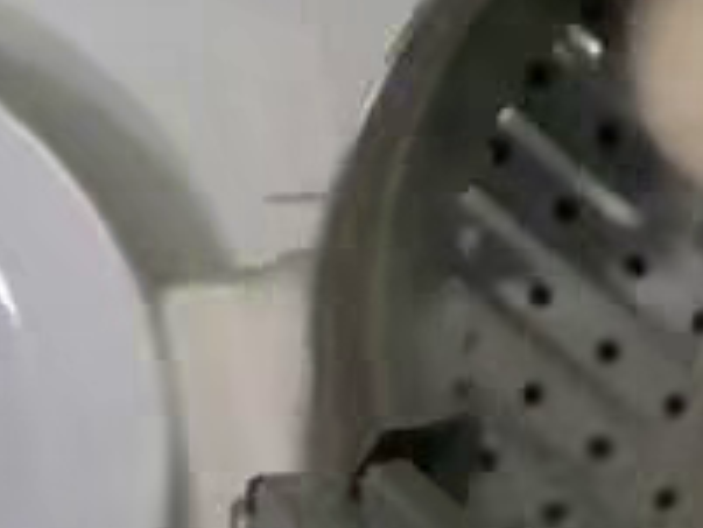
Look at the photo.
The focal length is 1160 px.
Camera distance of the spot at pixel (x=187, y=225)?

48.1cm.

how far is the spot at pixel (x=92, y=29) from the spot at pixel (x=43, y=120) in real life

Straight line: 4.0cm.

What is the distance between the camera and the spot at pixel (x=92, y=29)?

Depth: 47.0cm.

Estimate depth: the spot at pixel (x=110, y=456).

The camera is 48.1cm from the spot at pixel (x=110, y=456).

